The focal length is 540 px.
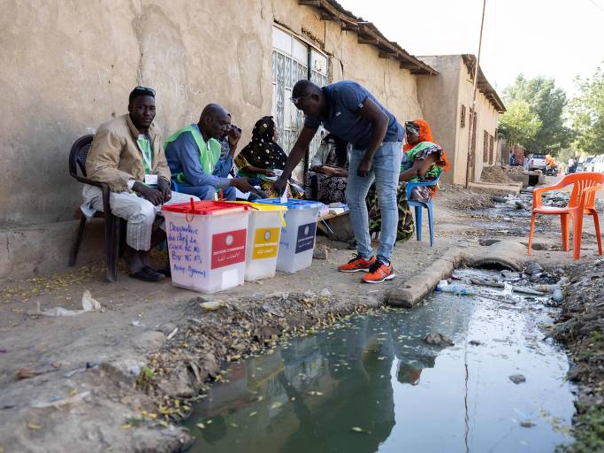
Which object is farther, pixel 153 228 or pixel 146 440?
pixel 153 228

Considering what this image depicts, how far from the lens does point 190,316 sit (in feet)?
9.28

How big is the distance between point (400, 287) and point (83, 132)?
2.54 meters

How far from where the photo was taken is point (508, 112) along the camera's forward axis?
4152 cm

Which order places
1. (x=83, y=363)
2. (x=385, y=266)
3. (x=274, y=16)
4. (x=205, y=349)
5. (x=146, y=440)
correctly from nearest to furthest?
(x=146, y=440)
(x=83, y=363)
(x=205, y=349)
(x=385, y=266)
(x=274, y=16)

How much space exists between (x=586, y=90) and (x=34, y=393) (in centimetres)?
5109

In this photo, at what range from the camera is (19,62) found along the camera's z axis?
3.37 metres

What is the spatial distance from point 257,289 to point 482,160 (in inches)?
818

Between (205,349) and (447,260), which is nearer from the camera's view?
(205,349)

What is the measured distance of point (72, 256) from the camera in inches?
149

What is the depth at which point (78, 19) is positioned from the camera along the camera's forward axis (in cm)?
376

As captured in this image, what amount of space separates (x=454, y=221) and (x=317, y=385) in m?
6.88

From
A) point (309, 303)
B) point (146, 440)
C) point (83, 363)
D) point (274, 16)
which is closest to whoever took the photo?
point (146, 440)

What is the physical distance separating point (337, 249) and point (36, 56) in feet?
10.5

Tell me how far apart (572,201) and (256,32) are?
13.0ft

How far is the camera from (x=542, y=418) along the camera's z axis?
218 cm

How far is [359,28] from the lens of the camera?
9000 millimetres

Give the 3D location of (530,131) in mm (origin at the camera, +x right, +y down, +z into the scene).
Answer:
(17090, -7120, 40533)

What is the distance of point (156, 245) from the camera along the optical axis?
3979 millimetres

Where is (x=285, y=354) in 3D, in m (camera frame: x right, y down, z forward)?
(-0.09, 0.67, 2.82)

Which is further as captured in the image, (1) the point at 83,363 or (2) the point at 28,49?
(2) the point at 28,49

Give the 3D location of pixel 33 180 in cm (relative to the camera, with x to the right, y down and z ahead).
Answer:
(-179, -30, 359)

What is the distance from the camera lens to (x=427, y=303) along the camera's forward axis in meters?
3.88
